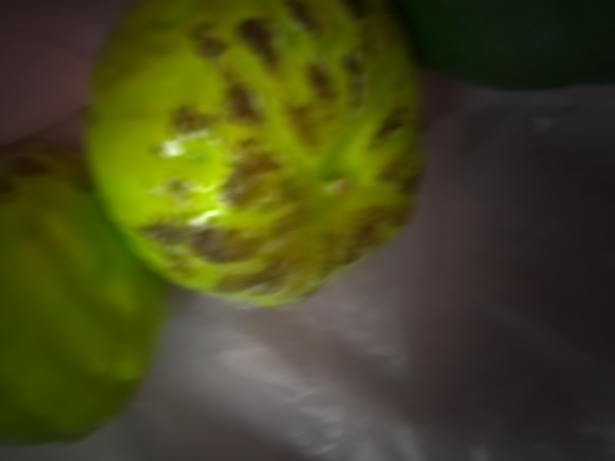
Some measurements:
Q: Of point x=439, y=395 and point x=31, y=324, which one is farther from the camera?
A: Point x=439, y=395
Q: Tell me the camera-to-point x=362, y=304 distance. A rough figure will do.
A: Around 6 inches
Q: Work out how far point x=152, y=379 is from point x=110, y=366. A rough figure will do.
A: Around 2 inches
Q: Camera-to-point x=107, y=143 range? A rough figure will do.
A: Around 4 inches
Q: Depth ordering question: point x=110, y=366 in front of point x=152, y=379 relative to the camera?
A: Yep
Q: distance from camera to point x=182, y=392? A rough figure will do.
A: Around 7 inches
